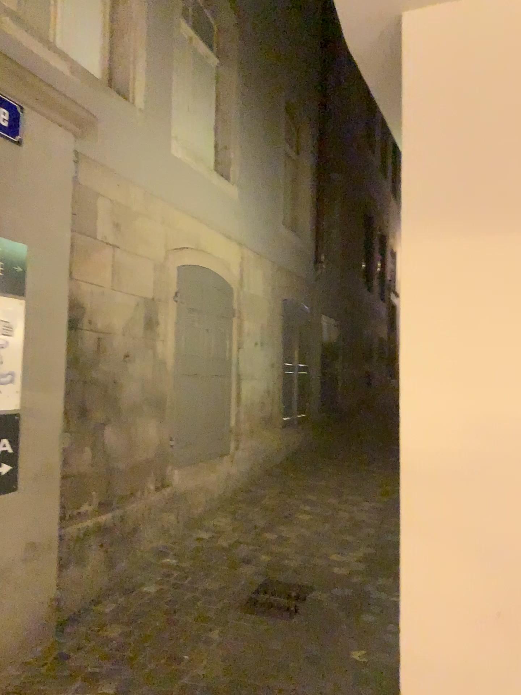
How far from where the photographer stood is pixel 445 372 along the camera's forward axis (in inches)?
88.9

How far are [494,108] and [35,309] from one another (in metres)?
2.38

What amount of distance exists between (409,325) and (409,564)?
93 cm

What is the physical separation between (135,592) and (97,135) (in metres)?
2.95

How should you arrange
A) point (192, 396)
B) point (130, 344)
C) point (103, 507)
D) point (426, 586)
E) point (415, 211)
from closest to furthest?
1. point (426, 586)
2. point (415, 211)
3. point (103, 507)
4. point (130, 344)
5. point (192, 396)

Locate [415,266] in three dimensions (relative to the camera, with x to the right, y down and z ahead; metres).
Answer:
(0.63, -0.30, 2.34)

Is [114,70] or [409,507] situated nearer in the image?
[409,507]

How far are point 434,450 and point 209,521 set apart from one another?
315 cm

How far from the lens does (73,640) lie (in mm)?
3209

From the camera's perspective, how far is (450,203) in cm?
229

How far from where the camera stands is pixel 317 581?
3.90 meters

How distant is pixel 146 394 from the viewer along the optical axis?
14.1ft

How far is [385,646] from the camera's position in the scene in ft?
10.1

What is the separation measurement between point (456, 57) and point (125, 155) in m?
2.47

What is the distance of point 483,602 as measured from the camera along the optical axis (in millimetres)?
2143

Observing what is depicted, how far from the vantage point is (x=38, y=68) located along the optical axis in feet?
9.89

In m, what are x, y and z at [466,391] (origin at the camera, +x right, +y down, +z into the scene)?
(0.79, 0.19, 2.22)

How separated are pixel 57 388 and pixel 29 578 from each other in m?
1.01

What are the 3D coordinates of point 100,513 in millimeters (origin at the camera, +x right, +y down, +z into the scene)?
(-1033, 1125, 3768)

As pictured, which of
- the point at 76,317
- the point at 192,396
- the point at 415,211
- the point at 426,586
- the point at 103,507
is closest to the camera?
the point at 426,586

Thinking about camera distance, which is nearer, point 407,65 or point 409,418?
point 409,418

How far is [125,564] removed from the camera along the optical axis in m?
4.00
